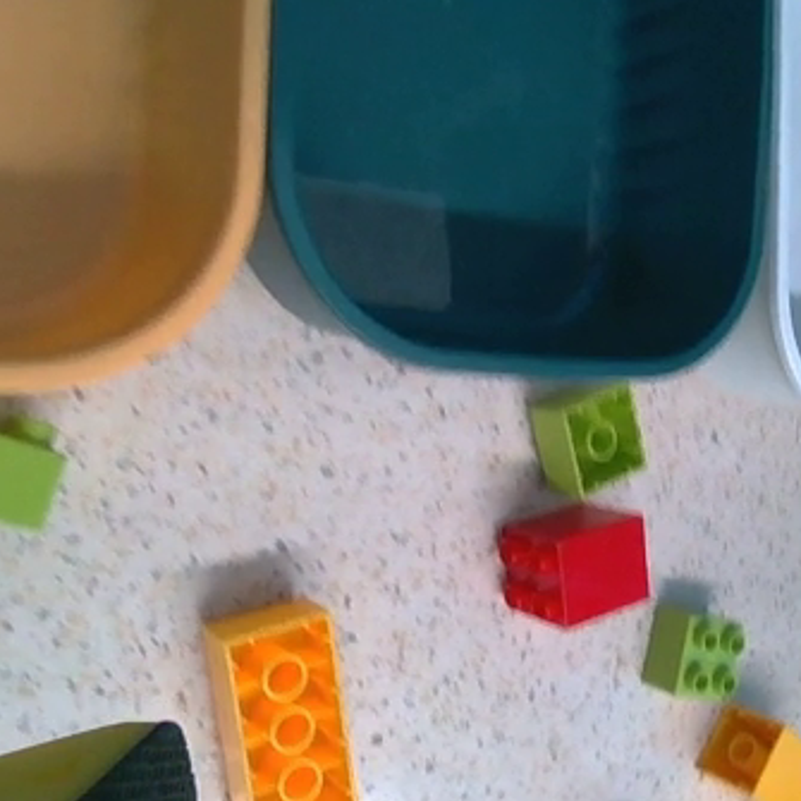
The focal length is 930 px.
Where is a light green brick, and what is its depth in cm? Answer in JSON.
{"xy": [696, 649], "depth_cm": 35.7}
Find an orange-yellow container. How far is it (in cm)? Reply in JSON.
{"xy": [1, 60], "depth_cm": 22.9}
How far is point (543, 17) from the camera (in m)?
0.320
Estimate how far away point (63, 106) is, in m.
0.237
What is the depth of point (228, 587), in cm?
27.3
